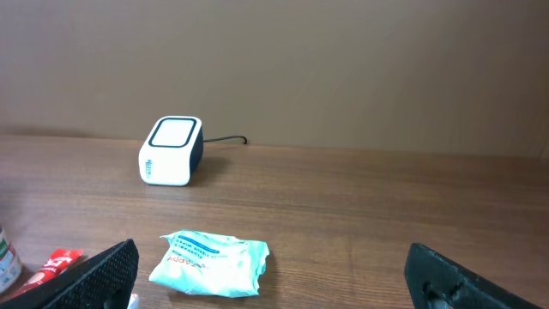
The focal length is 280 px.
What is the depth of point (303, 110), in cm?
59.6
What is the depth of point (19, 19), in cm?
57.1
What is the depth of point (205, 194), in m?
0.458
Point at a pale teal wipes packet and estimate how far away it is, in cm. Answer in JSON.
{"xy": [212, 264], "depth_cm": 28.7}
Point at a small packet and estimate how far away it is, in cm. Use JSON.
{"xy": [63, 257], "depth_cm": 31.7}
